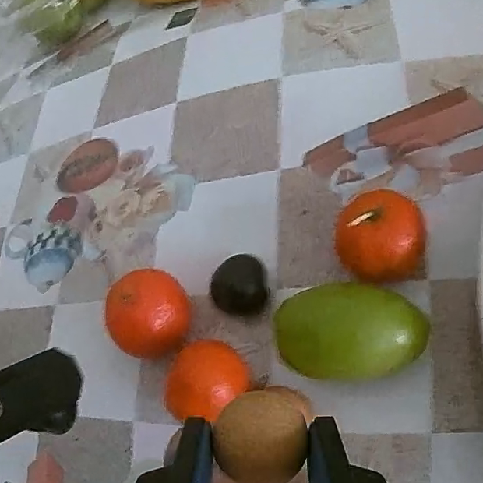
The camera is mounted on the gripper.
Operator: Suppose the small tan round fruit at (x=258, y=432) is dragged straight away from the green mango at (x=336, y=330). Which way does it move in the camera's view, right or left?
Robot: Left.
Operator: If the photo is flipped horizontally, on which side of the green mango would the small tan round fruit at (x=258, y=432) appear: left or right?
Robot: Right.
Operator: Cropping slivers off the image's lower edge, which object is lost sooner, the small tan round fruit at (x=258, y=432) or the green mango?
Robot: The small tan round fruit.
